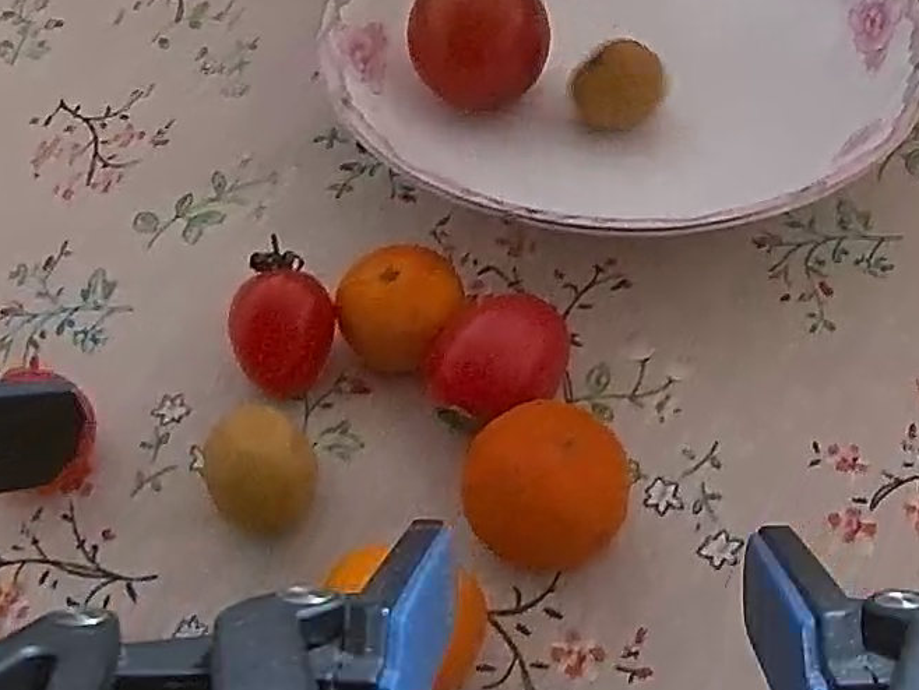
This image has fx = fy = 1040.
### Can you see whether the cherry tomato at x=281, y=310 or the red tomato at x=475, y=27 is farther from the camera?
The red tomato

### Exceeds 5.8 centimetres in width: the orange at x=545, y=468? (Y/N)
N

### How broad is the cherry tomato at x=281, y=310 (centimetres)? A rough figure will do. Spell it out.
Three centimetres

### what depth is the orange at x=545, y=468 at
In centimetres, please. A rough figure will do. Spell it out.
Twenty-one centimetres

### what is distance of the white floral bowl at x=793, y=39 to the camera
In centimetres, please. A rough figure will do. Spell it out.
Thirty-two centimetres

### Using depth, how far is the orange at x=545, y=468 from the cherry tomato at x=281, y=310 (centimetres)? A rough figure will do. Spell it out.
Eight centimetres

